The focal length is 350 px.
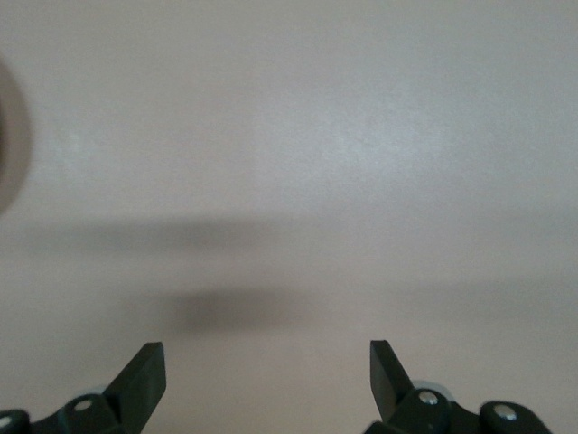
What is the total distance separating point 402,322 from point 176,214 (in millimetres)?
230

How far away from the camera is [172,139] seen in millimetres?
308

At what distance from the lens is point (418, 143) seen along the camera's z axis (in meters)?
0.310

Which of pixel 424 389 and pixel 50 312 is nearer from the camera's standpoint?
pixel 424 389

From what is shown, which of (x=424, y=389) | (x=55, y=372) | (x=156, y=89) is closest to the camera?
(x=424, y=389)

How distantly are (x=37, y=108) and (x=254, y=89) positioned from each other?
19.1 centimetres

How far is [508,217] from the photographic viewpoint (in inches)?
12.49

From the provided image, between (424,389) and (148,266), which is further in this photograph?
(148,266)

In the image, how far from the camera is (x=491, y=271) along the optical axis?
32.1cm

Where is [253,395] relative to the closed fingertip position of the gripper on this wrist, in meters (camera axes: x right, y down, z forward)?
(-0.025, 0.108, 0.165)

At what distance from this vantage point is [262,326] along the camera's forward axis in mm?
323

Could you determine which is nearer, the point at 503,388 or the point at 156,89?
the point at 156,89

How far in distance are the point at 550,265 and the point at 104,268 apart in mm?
411

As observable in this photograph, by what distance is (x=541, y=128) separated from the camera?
310 mm

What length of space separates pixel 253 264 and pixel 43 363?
219mm

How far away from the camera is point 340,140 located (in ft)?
1.015

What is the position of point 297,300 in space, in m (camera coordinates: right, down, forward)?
(0.006, 0.075, 0.322)

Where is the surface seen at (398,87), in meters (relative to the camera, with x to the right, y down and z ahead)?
(0.095, -0.115, 0.306)

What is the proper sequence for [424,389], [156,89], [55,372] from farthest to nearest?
1. [55,372]
2. [156,89]
3. [424,389]

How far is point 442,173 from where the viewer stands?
1.027 ft

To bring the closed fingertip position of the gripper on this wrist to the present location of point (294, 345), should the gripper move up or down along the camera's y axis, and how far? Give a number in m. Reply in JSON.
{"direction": "down", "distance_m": 0.059}

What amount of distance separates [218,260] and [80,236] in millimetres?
126

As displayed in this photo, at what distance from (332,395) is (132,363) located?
25.2cm

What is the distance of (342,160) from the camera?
0.311 meters

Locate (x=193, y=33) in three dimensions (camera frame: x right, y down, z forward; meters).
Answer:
(-0.084, -0.160, 0.300)

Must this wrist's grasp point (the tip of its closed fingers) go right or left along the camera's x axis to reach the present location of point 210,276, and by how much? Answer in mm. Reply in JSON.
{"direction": "left", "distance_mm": 62}

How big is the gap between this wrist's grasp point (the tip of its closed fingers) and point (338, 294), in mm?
167
